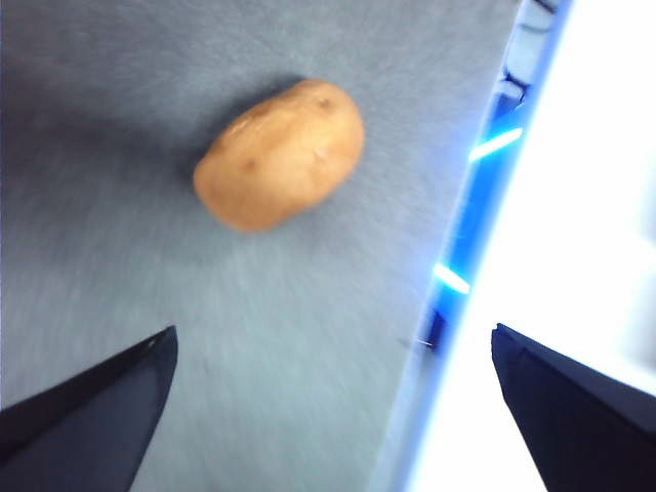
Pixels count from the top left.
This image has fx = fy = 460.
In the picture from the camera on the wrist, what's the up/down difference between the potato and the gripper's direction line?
up: 0.036 m
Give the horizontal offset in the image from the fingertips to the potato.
left: 0.023 m
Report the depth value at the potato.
0.227 m
